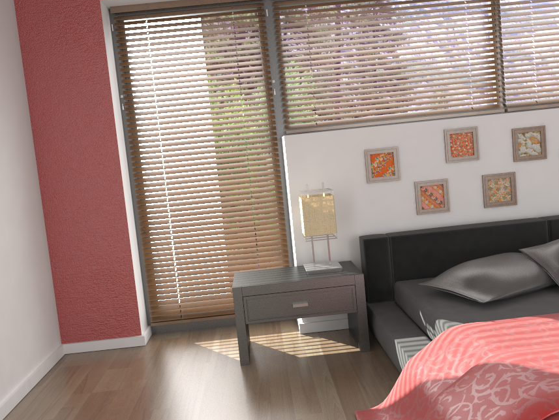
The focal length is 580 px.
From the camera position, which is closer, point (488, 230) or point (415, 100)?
point (488, 230)

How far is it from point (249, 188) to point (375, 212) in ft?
2.76

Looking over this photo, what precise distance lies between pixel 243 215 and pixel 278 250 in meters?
0.34

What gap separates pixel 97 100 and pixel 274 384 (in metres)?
1.96

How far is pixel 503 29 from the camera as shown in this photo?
3761 mm

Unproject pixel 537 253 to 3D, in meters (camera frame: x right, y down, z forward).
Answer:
(1.31, 0.22, 2.96)

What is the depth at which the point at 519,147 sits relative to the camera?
349 centimetres

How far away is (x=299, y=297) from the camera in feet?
10.1

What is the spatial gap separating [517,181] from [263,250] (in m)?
1.62

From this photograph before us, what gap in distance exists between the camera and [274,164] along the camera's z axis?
12.3ft

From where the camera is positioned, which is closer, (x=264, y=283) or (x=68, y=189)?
(x=264, y=283)

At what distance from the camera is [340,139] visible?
3.44 metres

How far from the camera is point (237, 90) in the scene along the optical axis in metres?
3.72

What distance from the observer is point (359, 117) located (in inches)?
148

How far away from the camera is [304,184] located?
11.3 feet

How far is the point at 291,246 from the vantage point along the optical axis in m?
3.80

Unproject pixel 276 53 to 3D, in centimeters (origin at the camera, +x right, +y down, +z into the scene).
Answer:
(-2, -99, 368)

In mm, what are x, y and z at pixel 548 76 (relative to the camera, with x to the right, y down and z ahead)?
(1759, -873, 3804)

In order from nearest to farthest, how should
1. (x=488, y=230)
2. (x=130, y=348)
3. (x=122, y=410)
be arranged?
(x=122, y=410) → (x=488, y=230) → (x=130, y=348)

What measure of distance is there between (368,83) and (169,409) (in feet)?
7.63

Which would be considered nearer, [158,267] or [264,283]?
[264,283]

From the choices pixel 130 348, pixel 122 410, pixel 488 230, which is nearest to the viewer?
pixel 122 410

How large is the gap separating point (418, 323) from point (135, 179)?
77.1 inches
